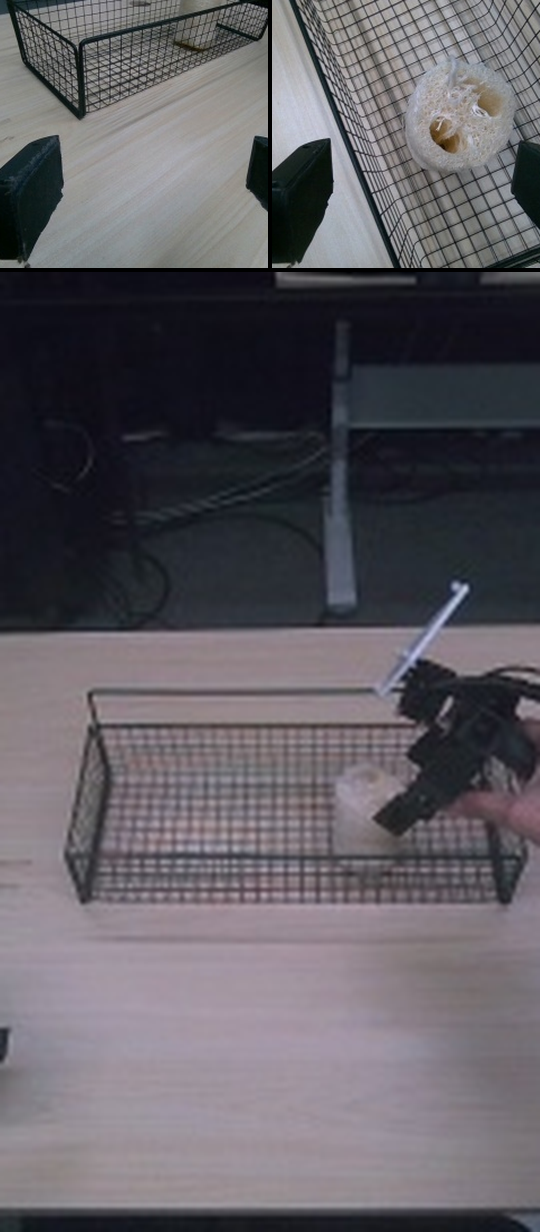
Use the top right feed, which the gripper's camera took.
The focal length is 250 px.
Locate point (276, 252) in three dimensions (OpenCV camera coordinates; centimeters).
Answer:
(-3.6, 3.3, 6.6)

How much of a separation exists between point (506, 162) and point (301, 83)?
0.202m

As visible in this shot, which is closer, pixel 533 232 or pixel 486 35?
pixel 533 232

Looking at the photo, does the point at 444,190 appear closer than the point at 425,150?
No

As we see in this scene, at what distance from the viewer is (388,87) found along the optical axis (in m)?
0.229

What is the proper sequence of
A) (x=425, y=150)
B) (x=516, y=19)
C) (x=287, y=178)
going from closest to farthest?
(x=287, y=178) < (x=425, y=150) < (x=516, y=19)

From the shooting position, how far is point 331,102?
145 mm

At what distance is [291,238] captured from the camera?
0.213ft

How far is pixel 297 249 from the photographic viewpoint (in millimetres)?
68

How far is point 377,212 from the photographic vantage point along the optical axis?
13.4 centimetres

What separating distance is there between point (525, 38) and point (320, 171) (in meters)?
0.218

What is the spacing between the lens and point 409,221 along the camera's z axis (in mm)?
211

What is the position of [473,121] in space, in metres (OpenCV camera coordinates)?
(0.038, -0.007, 0.139)

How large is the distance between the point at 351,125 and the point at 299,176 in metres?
0.160

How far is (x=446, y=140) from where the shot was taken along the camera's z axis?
144 millimetres

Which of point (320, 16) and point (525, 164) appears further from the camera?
point (320, 16)

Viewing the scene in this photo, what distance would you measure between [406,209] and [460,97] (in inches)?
4.57

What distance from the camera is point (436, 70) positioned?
0.134 m

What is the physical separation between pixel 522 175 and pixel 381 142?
0.145 m

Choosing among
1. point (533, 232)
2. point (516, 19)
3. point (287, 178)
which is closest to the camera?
point (287, 178)

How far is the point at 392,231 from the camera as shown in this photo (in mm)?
207

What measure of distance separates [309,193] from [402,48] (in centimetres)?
18.9

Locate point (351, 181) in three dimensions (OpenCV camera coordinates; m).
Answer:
(-0.049, 0.042, 0.218)
